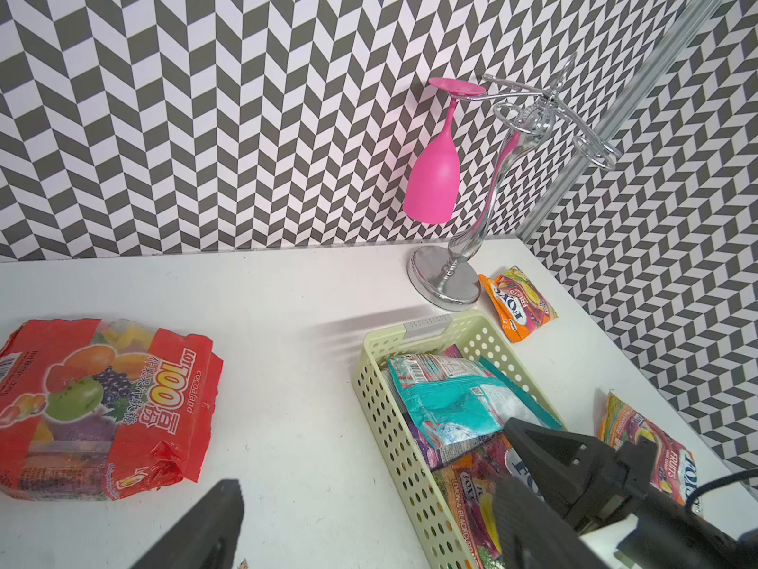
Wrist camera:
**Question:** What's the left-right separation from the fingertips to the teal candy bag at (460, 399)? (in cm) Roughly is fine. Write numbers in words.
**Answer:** right by twelve centimetres

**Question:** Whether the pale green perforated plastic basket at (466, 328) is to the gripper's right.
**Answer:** yes

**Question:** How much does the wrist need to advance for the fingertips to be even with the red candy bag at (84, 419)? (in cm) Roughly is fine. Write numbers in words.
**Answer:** thirteen centimetres

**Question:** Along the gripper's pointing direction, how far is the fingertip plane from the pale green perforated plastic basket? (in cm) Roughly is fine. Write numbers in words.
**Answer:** thirty-five centimetres

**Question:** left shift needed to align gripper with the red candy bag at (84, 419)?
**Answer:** yes

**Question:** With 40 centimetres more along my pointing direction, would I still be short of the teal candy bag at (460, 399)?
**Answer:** no

